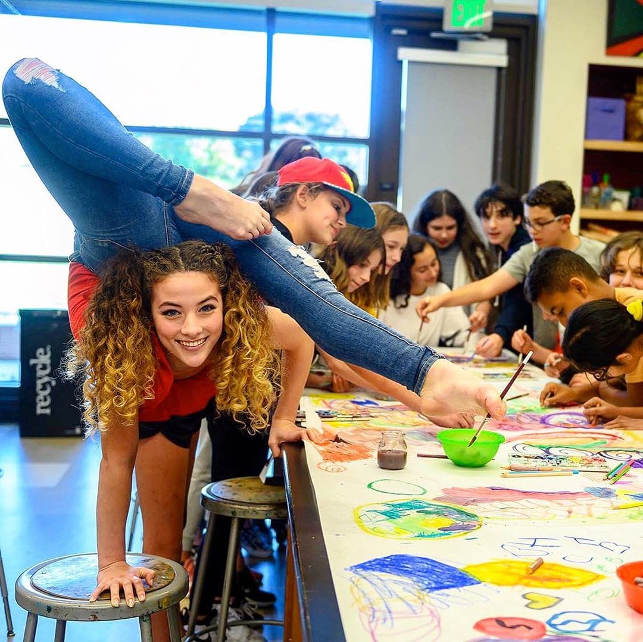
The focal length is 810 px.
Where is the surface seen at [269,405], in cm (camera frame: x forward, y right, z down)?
(177, -11, 18)

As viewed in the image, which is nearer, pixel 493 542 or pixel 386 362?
pixel 493 542

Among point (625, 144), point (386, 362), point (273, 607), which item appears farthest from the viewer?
point (625, 144)

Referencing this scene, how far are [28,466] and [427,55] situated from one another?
3.62 m

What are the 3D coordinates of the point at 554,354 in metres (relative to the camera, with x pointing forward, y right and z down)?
(3.03, 0.87, 0.12)

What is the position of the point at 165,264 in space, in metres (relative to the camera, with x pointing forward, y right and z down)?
(1.61, -0.31, -0.11)

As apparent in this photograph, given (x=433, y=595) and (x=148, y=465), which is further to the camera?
(x=148, y=465)

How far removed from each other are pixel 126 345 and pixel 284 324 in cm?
47

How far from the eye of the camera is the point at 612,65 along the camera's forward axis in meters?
5.42

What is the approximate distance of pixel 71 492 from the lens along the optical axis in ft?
13.0

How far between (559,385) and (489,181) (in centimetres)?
328

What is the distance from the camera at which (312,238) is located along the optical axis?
2.21 m

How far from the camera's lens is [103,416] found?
5.16 feet

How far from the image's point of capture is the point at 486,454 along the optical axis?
1.80 meters

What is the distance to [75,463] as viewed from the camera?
4.52 meters

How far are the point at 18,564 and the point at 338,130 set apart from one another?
3702mm

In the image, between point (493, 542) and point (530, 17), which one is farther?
point (530, 17)

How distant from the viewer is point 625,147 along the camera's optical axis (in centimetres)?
539

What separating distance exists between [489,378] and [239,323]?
1.55m

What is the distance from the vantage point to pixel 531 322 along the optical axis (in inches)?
152

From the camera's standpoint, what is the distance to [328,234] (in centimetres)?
218

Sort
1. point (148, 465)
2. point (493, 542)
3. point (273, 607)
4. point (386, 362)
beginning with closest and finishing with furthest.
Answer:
1. point (493, 542)
2. point (386, 362)
3. point (148, 465)
4. point (273, 607)

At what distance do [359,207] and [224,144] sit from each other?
3649 mm
